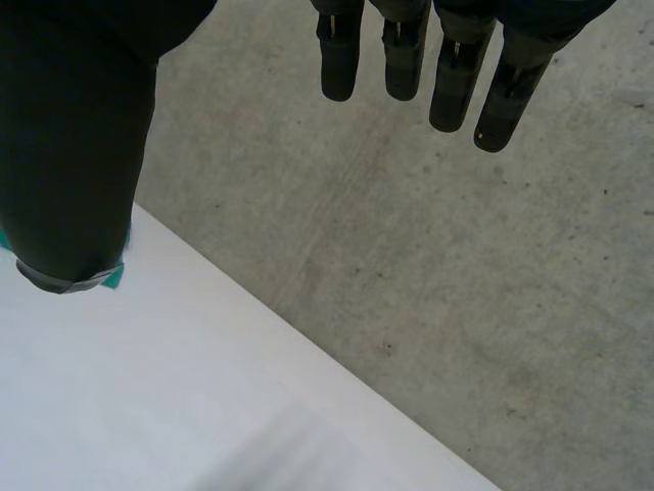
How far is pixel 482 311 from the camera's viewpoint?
2.015 ft

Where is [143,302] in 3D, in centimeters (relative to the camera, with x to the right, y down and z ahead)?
(-23.9, 8.0, 53.3)

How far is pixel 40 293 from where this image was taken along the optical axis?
44.0 centimetres

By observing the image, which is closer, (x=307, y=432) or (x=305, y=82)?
(x=307, y=432)

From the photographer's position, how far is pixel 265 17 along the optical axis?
2.496 feet

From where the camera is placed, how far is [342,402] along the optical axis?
581 mm

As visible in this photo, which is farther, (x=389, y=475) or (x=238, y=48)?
(x=238, y=48)

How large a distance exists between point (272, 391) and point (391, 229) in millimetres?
317

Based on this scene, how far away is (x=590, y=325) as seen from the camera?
0.562 m

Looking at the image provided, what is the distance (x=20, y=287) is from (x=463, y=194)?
23.31 inches

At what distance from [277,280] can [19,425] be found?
0.474 meters

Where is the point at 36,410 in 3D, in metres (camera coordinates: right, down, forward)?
(-0.227, 0.133, 0.315)

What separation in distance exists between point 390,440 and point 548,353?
26.0 cm

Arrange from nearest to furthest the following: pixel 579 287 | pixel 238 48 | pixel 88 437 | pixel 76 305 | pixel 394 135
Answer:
pixel 88 437 < pixel 76 305 < pixel 579 287 < pixel 394 135 < pixel 238 48

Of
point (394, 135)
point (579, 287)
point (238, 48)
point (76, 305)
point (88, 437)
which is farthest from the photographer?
point (238, 48)

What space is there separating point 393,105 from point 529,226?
0.287 meters

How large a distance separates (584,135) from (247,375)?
568 millimetres

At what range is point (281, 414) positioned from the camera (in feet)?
1.556

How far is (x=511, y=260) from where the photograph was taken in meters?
0.600

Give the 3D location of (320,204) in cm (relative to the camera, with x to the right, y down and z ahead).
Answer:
(-0.6, -6.7, 71.6)

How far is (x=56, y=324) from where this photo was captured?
40.8 cm

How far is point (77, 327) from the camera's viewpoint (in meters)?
0.421

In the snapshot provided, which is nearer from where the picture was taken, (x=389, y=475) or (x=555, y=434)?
(x=389, y=475)
